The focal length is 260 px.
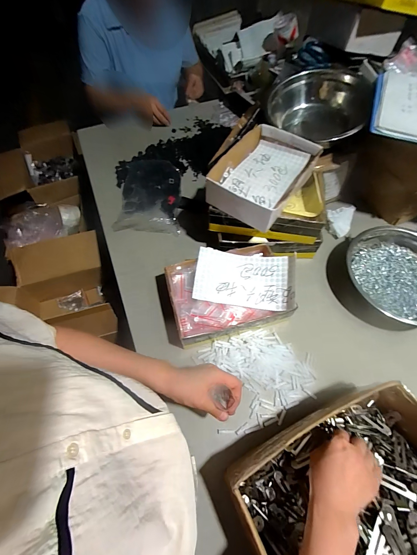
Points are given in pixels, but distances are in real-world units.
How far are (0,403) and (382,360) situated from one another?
621mm

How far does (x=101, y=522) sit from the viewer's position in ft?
0.693

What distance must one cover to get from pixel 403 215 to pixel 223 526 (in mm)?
800

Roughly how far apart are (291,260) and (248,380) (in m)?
0.266

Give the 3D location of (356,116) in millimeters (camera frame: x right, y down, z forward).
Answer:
(358, -391, 631)

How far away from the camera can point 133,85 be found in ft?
3.026

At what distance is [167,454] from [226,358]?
23.4 cm

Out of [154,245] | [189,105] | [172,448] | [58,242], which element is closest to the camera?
[172,448]

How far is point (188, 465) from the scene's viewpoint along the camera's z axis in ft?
1.127

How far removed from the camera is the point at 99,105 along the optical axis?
102.5 cm

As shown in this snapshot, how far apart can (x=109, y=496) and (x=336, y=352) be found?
0.486 metres

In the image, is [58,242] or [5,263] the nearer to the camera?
[58,242]

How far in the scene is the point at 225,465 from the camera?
1.507 feet

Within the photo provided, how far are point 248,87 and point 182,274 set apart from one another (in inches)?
35.02

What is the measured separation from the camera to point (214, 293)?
1.794ft

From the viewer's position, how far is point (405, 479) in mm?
406

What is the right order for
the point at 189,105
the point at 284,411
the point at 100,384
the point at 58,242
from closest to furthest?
1. the point at 100,384
2. the point at 284,411
3. the point at 58,242
4. the point at 189,105

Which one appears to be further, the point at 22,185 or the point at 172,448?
the point at 22,185

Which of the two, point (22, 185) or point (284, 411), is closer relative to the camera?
point (284, 411)

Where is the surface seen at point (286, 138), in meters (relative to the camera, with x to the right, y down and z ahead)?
(0.174, -0.309, 0.582)

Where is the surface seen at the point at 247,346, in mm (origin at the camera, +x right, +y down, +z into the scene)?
(83, 147, 555)

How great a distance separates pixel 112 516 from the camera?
22.0 centimetres

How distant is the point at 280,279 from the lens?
1.854 ft
